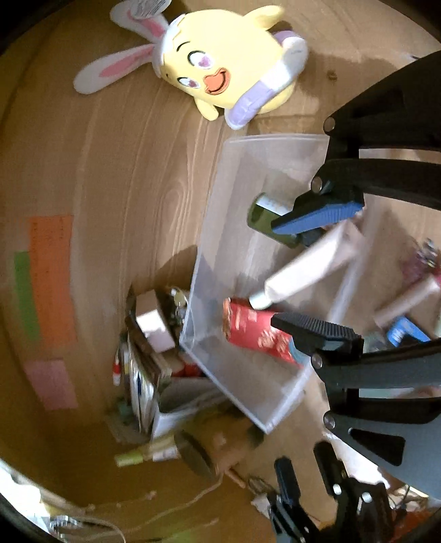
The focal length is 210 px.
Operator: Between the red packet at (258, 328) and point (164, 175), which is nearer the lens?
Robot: the red packet at (258, 328)
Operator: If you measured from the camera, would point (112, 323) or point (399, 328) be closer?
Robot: point (399, 328)
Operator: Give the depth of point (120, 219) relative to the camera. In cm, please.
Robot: 26.4 cm
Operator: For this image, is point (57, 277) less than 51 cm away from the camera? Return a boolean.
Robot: true
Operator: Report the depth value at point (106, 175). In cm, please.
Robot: 22.4 cm
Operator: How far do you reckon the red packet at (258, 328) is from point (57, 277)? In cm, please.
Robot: 28.3 cm
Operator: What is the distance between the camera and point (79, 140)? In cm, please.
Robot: 17.6 cm
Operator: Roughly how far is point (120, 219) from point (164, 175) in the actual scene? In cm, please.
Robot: 9.1 cm
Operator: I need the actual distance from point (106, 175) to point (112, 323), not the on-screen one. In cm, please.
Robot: 23.3 cm
